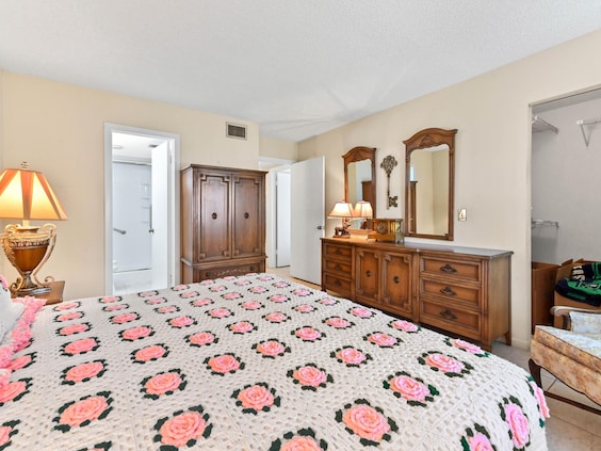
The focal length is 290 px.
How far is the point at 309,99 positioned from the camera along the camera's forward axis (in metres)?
3.35

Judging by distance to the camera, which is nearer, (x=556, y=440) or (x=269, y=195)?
(x=556, y=440)

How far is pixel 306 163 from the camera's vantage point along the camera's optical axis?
193 inches

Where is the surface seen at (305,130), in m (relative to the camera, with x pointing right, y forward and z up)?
(0.07, 4.56, 1.49)

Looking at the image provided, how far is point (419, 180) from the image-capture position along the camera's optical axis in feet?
11.0

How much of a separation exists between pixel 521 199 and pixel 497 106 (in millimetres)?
901

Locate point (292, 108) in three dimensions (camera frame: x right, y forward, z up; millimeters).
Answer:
(-103, 3623, 1468)

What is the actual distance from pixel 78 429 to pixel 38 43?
2885mm

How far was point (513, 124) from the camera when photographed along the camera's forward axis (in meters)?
2.62

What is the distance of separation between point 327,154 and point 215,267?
2.53m

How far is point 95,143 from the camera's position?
3070 mm

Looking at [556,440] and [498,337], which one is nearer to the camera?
[556,440]

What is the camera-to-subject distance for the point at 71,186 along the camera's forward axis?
2964mm

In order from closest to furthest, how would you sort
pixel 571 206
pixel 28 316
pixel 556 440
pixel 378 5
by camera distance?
pixel 28 316 → pixel 556 440 → pixel 378 5 → pixel 571 206

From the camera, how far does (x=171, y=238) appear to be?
3593mm

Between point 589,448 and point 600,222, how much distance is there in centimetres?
259

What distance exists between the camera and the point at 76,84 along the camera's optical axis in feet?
9.62

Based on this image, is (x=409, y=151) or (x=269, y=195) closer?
(x=409, y=151)

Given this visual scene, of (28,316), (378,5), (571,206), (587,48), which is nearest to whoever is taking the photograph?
(28,316)

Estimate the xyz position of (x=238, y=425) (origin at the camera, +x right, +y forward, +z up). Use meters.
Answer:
(-0.15, 0.68, -0.47)

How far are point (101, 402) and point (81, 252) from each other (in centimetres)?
289

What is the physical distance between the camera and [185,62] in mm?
2518

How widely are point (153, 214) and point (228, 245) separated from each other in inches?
56.8
